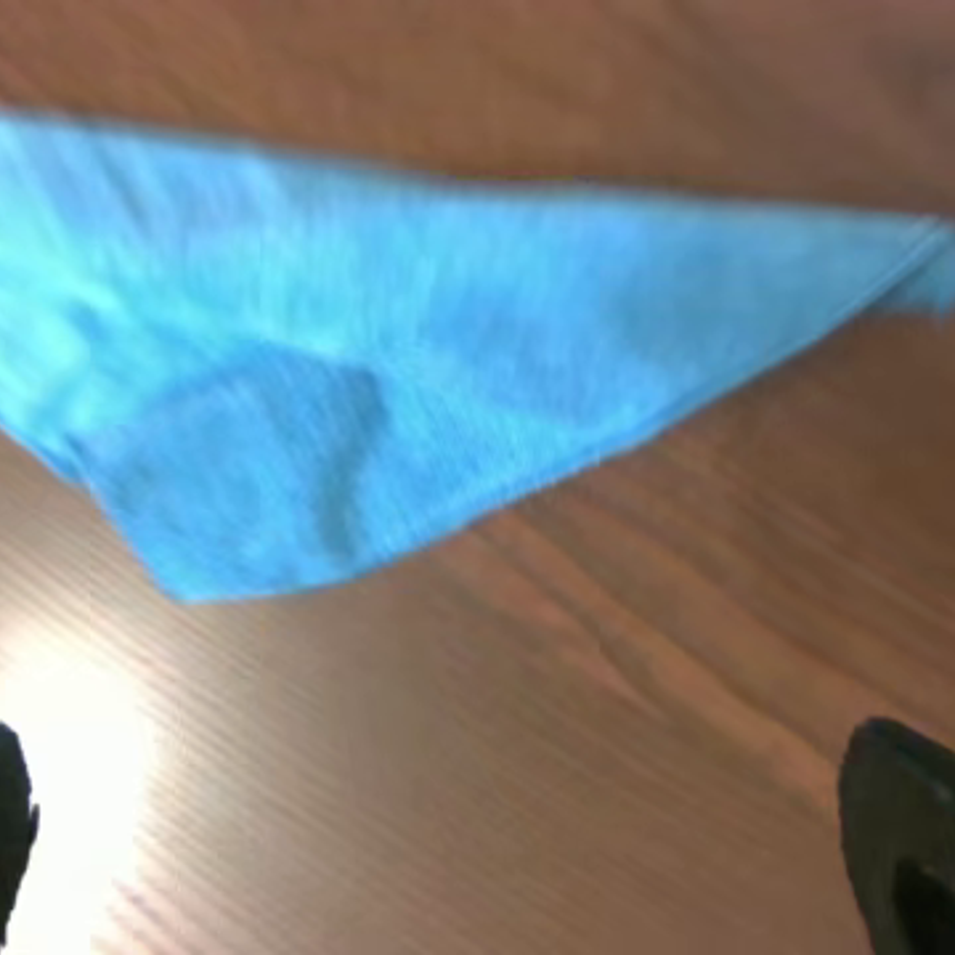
I'm aiming for the cloth seen at <309, 346>: left or right from here? left
How far forward along the gripper's axis does the cloth seen at <309, 346> sit relative to the gripper's fingertips, in millimeters? Roughly is fine. Digits only. 232
